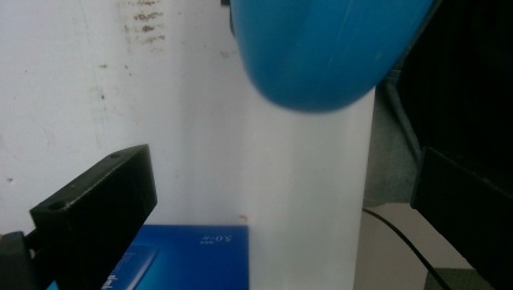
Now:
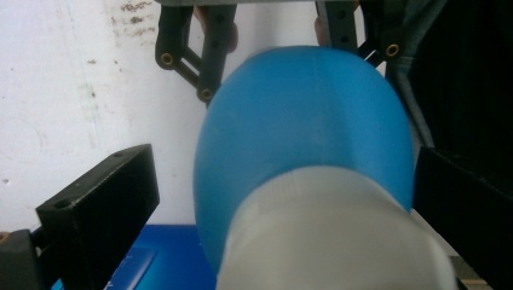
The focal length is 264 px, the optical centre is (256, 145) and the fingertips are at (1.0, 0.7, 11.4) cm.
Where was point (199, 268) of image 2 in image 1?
[200, 266]
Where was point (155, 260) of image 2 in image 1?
[157, 258]
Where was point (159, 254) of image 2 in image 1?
[161, 252]
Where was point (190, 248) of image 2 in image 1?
[192, 247]
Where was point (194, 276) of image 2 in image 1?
[196, 271]
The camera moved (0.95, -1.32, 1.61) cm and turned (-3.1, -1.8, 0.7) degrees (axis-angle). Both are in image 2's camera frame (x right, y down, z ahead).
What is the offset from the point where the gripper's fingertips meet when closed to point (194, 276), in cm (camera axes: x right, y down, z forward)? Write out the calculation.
In image 1: (196, 271)
Lens distortion: small
Corrected for the turn = (196, 271) rotated by (3.1, 1.8, -0.7) degrees = (207, 254)
Disparity in y = 254 - 276 = -22 px
Pixels from centre = 254 - 145 = 109 px
Depth = (focal length * move down - pixels from centre * move ahead) / disparity = (264 * (-1.32) - 109 * 1.61) / (-22) = (-348.48 - 175.49) / (-22) = -523.97 / (-22) = 23.8 cm
Right of the camera = (x - centre x) * depth / focal length = (194 - 256) * 23.8 / 264 = -5.6 cm
Down from the camera = (y - centre y) * depth / focal length = (276 - 145) * 23.8 / 264 = 11.8 cm
From the fingertips = (right, down, depth) - fingertips = (-5.6, 11.8, 23.8) - (1.0, 0.7, 11.4) = (-6.6, 11.1, 12.4) cm
Between the fingers? no
